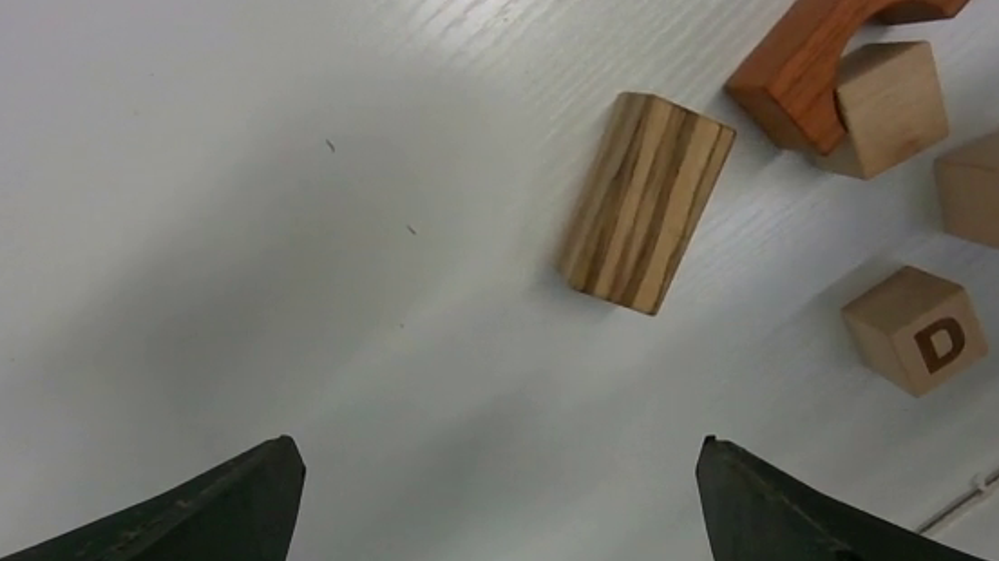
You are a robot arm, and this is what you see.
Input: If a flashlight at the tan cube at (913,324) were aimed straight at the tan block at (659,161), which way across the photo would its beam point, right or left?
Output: Left
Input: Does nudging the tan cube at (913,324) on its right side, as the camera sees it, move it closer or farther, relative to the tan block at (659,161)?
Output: Closer
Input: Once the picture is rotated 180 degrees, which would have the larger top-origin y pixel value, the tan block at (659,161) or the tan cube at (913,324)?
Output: The tan block
